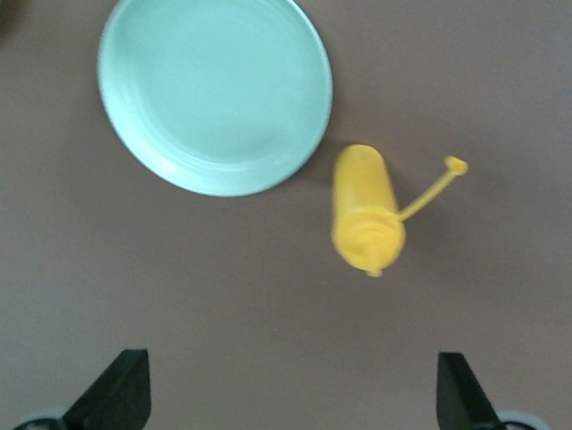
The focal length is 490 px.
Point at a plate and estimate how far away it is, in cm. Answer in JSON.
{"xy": [216, 89], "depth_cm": 44.1}
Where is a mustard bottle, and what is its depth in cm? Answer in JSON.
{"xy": [369, 220], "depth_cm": 33.6}
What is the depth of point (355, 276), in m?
0.517
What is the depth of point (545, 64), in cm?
42.9
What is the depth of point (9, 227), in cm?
50.8
